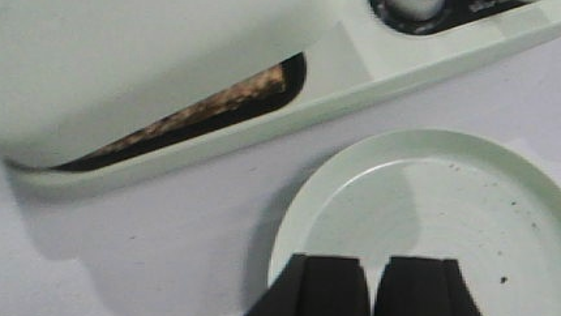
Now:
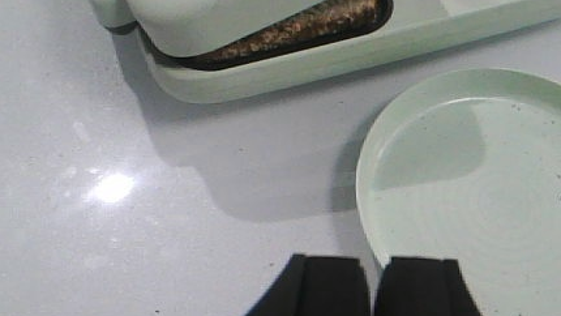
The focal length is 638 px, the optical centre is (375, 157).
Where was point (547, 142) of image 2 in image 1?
[487, 211]
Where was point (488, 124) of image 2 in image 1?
[422, 191]
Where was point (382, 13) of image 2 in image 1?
[293, 82]
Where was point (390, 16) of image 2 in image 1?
[303, 83]
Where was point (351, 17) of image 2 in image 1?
[253, 93]
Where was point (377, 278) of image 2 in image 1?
out of view
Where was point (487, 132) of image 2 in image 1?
[420, 201]
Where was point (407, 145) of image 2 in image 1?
[329, 224]
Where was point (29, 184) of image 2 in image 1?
out of view
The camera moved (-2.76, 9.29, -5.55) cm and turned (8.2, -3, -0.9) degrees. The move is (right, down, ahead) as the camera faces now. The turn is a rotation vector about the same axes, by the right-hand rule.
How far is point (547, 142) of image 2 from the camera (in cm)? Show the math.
In image 1: (487, 211)
Lens distortion: small
Without the rotation = (487, 211) rotated by (-8.2, 3, 0.9) degrees = (523, 308)
Shift in y = 308 - 142 = 166 px
Pixels from centre = 308 - 157 = 151 px
Depth = (focal length × move down - pixels from centre × move ahead) / shift = (638 × 9.29 - 151 × (-5.55)) / 166 = (5927.02 - (-838.05)) / 166 = 6765.07 / 166 = 40.8 cm
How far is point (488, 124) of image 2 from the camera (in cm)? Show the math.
In image 1: (422, 191)
Lens distortion: small
Without the rotation = (422, 191) rotated by (-8.2, 3, 0.9) degrees = (456, 285)
Shift in y = 285 - 124 = 161 px
Pixels from centre = 285 - 157 = 128 px
Depth = (focal length × move down - pixels from centre × move ahead) / shift = (638 × 9.29 - 128 × (-5.55)) / 161 = (5927.02 - (-710.4)) / 161 = 6637.42 / 161 = 41.2 cm
